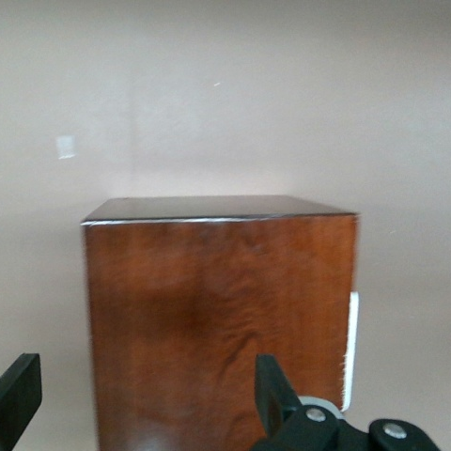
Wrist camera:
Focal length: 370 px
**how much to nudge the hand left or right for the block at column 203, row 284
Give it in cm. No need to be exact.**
right 4

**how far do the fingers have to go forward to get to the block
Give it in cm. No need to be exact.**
18

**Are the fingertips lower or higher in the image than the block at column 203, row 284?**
lower

